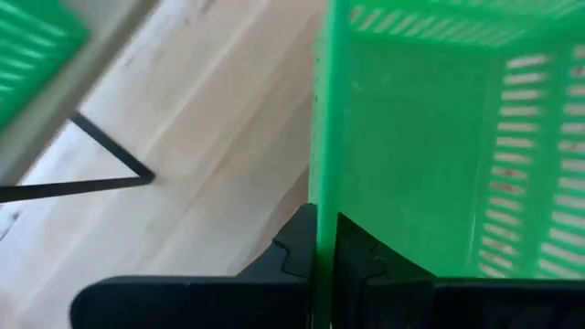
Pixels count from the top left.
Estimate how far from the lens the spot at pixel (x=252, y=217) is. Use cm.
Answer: 29.1
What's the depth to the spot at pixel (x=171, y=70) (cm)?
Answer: 30.1
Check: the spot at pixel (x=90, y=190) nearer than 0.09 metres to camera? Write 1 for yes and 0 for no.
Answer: 0
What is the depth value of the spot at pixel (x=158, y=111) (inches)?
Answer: 11.8
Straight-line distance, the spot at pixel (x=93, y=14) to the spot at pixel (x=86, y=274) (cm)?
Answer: 26.7
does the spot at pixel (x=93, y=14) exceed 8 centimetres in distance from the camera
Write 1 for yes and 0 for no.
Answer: 1
